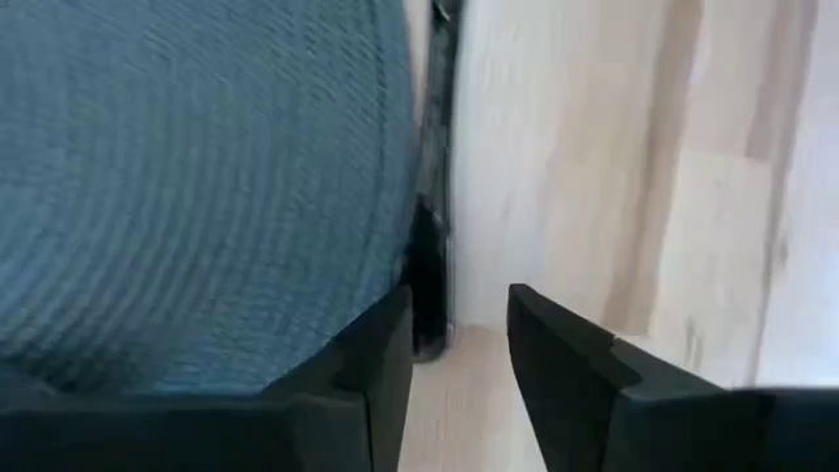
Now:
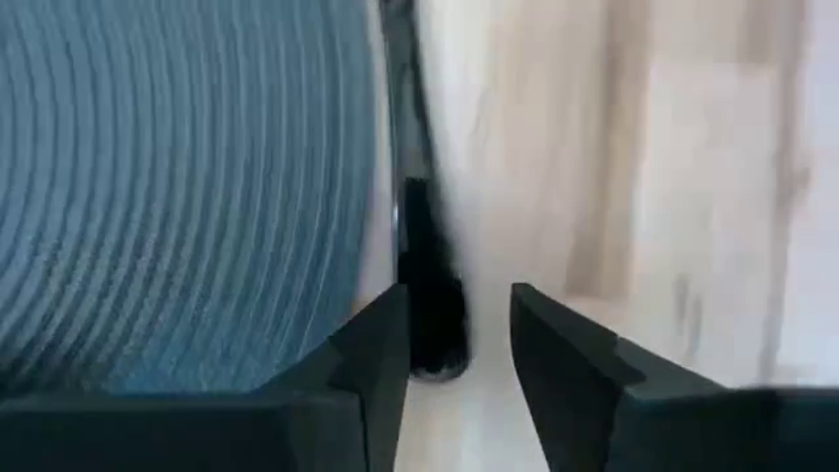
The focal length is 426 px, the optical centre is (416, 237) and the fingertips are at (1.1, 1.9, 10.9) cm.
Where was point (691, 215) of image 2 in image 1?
[701, 274]
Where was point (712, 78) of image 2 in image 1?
[725, 166]
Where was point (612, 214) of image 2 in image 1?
[643, 268]
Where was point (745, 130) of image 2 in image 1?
[745, 210]
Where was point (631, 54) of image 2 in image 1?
[667, 139]
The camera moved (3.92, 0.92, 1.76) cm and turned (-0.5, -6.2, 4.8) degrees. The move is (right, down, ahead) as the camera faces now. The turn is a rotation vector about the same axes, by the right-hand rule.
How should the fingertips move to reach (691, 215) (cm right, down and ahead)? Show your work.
In image 1: (701, 274)
Lens distortion: small
Corrected for the turn = (701, 274) rotated by (0.5, 6.2, -4.8) degrees = (775, 245)
Disparity in x = 775 − 691 = 84 px
Pixels from centre = 775 − 416 = 359 px
Depth = (focal length × move right − pixels from centre × move ahead) / disparity = (426 × 3.92 − 359 × 1.76) / 84 = (1669.92 − 631.84) / 84 = 1038.08 / 84 = 12.4 cm
Right of the camera = (x − centre x) × depth / focal length = (691 − 416) × 12.4 / 426 = 8.0 cm
Down from the camera = (y − centre y) × depth / focal length = (215 − 237) × 12.4 / 426 = -0.6 cm
From the fingertips = (right, down, depth) − fingertips = (8.0, -0.6, 12.4) − (1.1, 1.9, 10.9) = (6.9, -2.5, 1.5) cm
Between the fingers? no
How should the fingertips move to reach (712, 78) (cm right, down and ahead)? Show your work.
In image 1: (725, 166)
Lens distortion: small
Corrected for the turn = (725, 166) rotated by (0.5, 6.2, -4.8) degrees = (794, 125)
Disparity in x = 794 − 712 = 82 px
Pixels from centre = 794 − 416 = 378 px
Depth = (focal length × move right − pixels from centre × move ahead) / disparity = (426 × 3.92 − 378 × 1.76) / 82 = (1669.92 − 665.28) / 82 = 1004.64 / 82 = 12.3 cm
Right of the camera = (x − centre x) × depth / focal length = (712 − 416) × 12.3 / 426 = 8.5 cm
Down from the camera = (y − centre y) × depth / focal length = (78 − 237) × 12.3 / 426 = -4.6 cm
From the fingertips = (right, down, depth) − fingertips = (8.5, -4.6, 12.3) − (1.1, 1.9, 10.9) = (7.4, -6.5, 1.4) cm
Between the fingers? no
